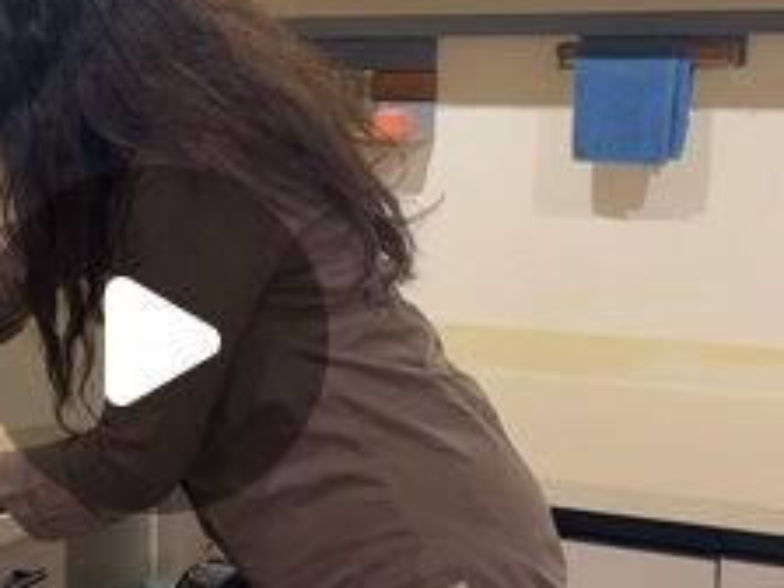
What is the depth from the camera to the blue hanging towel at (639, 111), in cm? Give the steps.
Opposite edges: (571, 111), (691, 111)
Physical span across the view ≈ 15.1 cm
Span in the image = 691 - 571 = 120 px
Focal length ≈ 1820 px
Distance from the camera = focal length × physical span / span in the image = 1820 × 15.1 / 120 = 229.0 cm
